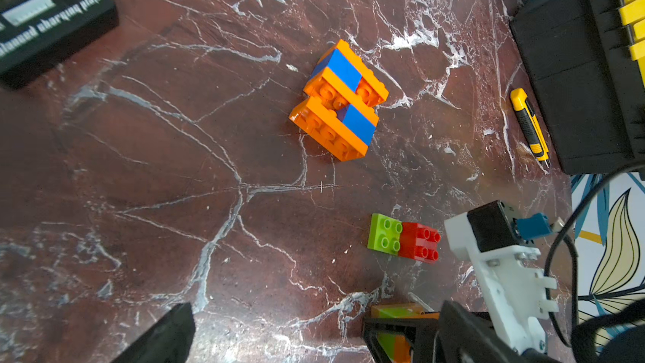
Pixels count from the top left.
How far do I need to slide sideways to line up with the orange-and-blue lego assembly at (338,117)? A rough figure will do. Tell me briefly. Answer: 2 centimetres right to line up with the orange-and-blue lego assembly at (338,117).
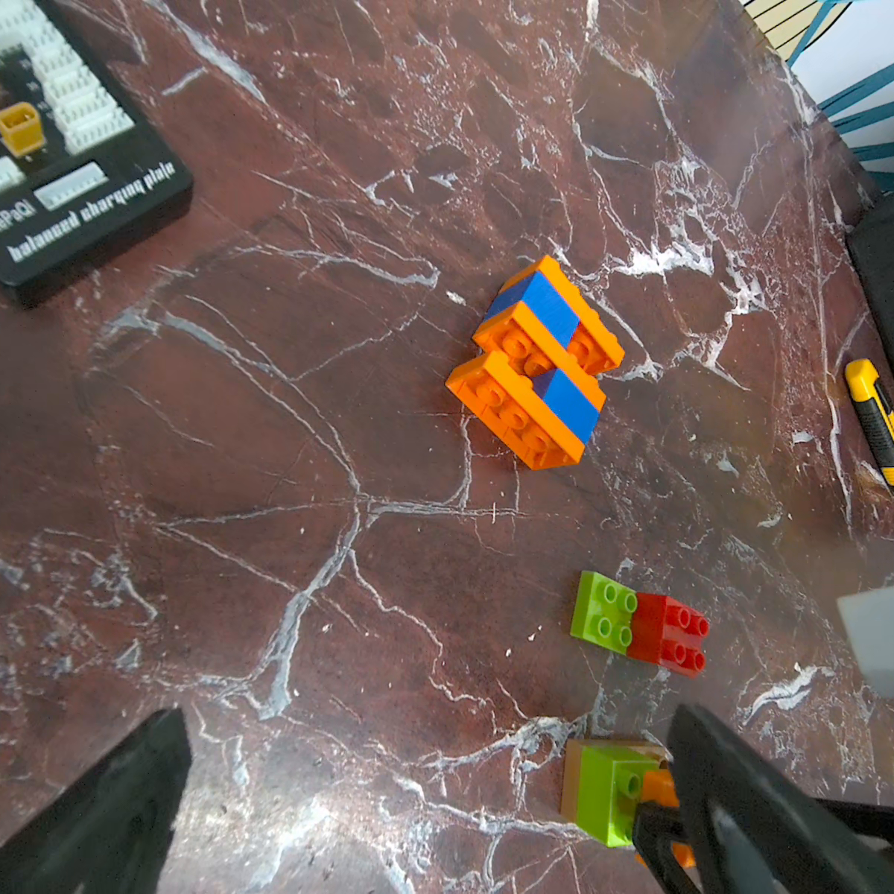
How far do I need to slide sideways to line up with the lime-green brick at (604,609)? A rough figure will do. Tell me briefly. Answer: 9 centimetres right to line up with the lime-green brick at (604,609).
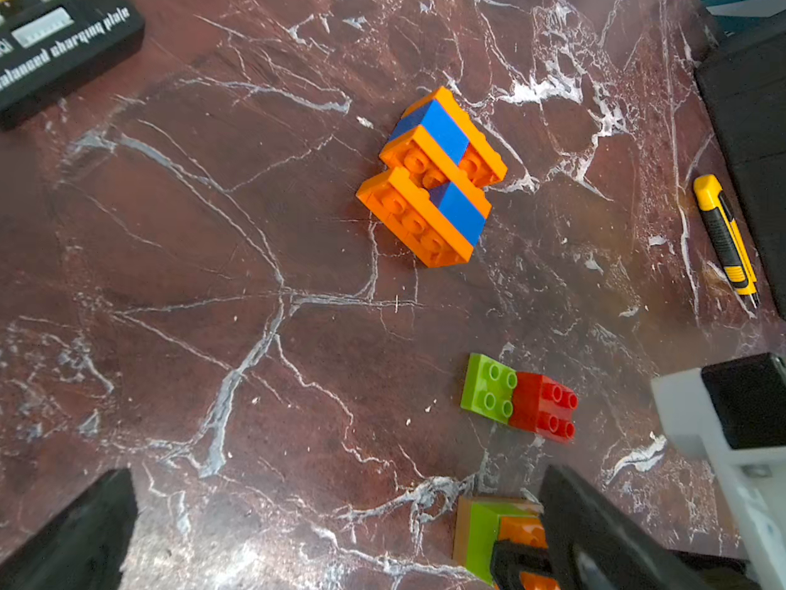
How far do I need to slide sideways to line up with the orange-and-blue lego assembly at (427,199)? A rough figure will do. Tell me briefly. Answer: 5 centimetres right to line up with the orange-and-blue lego assembly at (427,199).
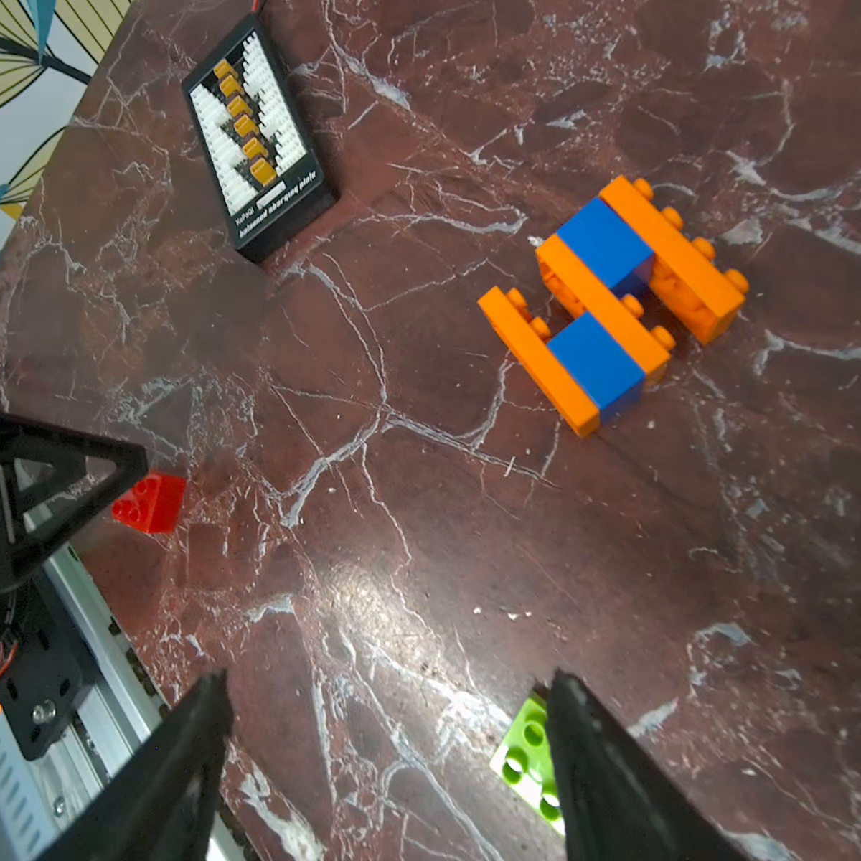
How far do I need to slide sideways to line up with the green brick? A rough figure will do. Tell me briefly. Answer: 5 centimetres right to line up with the green brick.
